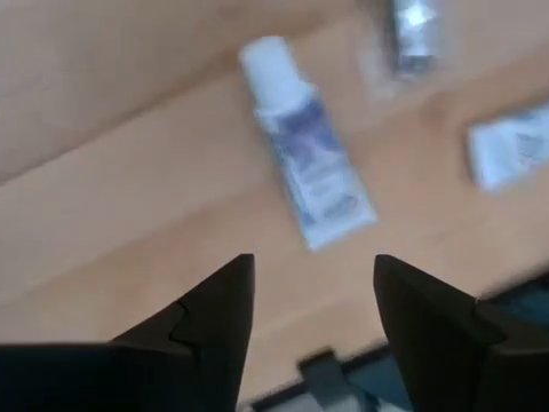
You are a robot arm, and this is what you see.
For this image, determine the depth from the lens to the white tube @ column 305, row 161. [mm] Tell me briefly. Somewhere near 153 mm.
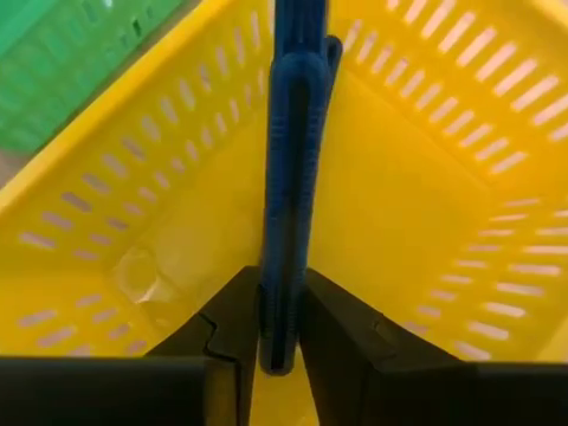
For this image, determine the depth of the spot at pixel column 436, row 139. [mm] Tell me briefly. Somewhere near 147 mm.
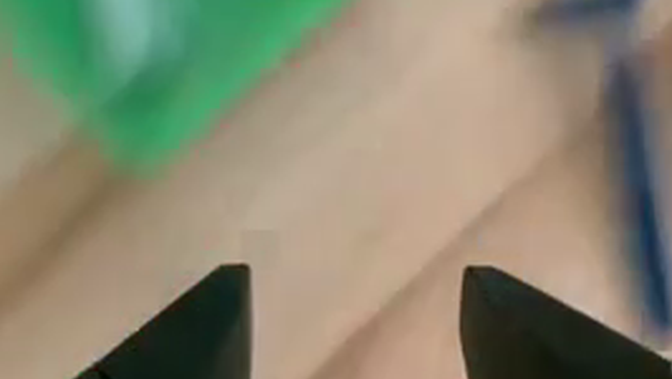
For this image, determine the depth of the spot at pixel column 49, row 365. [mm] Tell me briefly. Somewhere near 208 mm.
